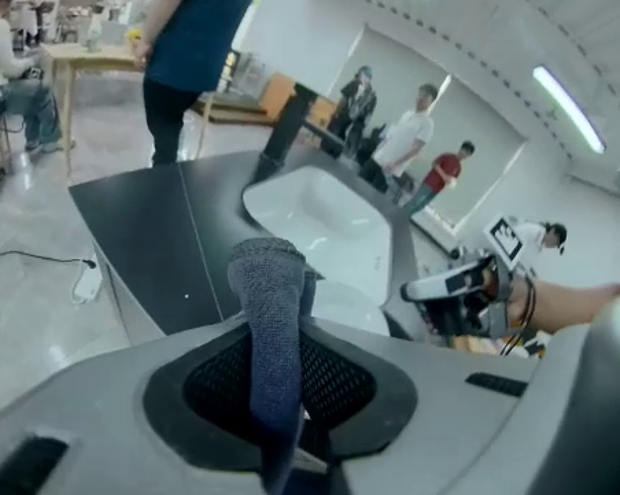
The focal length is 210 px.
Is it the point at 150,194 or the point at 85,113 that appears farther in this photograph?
the point at 85,113

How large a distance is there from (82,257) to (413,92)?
478.7 cm

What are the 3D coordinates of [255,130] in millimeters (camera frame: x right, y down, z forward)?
(-833, -1895, 2945)

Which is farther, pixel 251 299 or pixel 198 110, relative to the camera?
pixel 198 110

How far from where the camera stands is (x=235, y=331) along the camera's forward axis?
87 millimetres

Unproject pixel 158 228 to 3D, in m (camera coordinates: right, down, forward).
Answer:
(-0.163, -0.017, 0.186)

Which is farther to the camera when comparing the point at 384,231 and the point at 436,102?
the point at 436,102

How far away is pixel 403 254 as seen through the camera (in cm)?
53.6

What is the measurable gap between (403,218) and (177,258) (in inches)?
29.08

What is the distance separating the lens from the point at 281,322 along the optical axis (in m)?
0.087

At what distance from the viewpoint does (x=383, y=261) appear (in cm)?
48.3

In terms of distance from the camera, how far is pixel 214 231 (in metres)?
0.233

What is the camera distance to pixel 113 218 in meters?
0.155

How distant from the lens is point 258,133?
2931 mm

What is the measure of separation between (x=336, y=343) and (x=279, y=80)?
459.5cm

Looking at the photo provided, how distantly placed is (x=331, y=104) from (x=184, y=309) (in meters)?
4.172

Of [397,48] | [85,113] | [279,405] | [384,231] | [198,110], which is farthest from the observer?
[397,48]

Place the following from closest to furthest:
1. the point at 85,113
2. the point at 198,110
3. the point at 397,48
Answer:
the point at 85,113
the point at 198,110
the point at 397,48

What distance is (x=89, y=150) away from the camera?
0.983 meters

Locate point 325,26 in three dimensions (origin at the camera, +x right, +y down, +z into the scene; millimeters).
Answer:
(536, -4109, 2680)

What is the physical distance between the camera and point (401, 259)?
0.506 meters

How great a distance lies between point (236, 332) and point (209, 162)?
325mm

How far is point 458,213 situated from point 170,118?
183.20 inches
